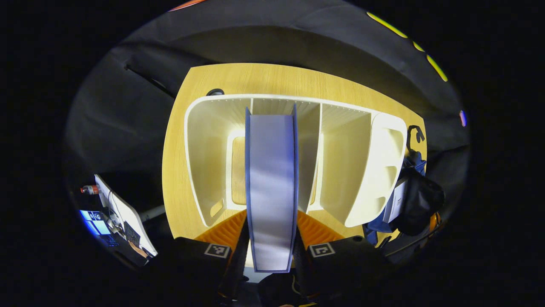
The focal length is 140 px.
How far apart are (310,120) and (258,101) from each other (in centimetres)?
7.4

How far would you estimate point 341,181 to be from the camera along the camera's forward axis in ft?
0.72

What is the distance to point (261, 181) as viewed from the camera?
9.7cm

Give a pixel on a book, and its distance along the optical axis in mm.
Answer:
(271, 188), 96 mm

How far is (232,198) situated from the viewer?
300 mm

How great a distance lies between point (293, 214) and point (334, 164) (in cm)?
19.3

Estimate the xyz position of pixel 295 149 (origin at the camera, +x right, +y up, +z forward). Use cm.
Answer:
(1.7, 0.4, 9.7)

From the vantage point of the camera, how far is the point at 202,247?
0.188 ft

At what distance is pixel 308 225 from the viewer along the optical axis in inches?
3.99

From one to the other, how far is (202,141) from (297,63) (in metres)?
0.36

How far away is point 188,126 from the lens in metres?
0.14

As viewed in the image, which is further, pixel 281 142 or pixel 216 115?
pixel 216 115

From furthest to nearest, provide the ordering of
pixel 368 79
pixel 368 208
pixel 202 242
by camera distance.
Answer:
pixel 368 79
pixel 368 208
pixel 202 242

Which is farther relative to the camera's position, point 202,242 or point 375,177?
point 375,177

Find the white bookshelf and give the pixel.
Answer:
[308, 151]

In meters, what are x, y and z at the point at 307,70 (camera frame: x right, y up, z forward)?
(0.108, 0.293, 0.328)

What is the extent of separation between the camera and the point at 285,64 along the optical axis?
12.79 inches

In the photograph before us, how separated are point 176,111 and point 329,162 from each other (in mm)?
437

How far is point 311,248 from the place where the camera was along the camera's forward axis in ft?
0.20
